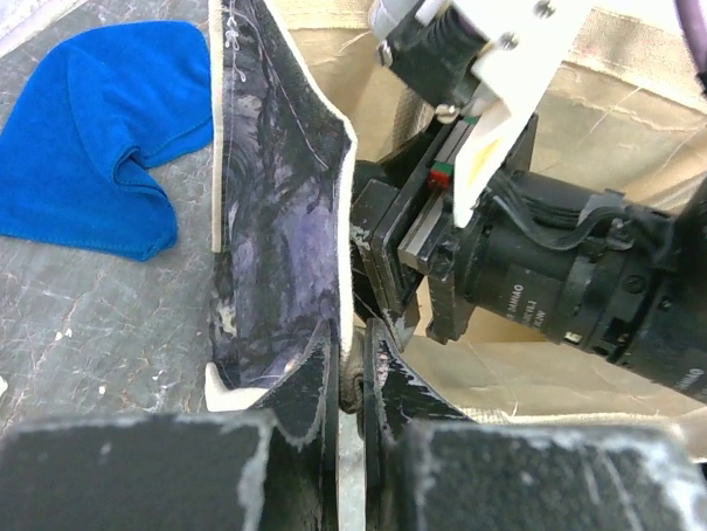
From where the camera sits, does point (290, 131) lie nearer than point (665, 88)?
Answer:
yes
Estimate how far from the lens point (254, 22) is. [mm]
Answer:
153 millimeters
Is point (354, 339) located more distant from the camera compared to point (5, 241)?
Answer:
no
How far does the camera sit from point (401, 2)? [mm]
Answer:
102 millimeters
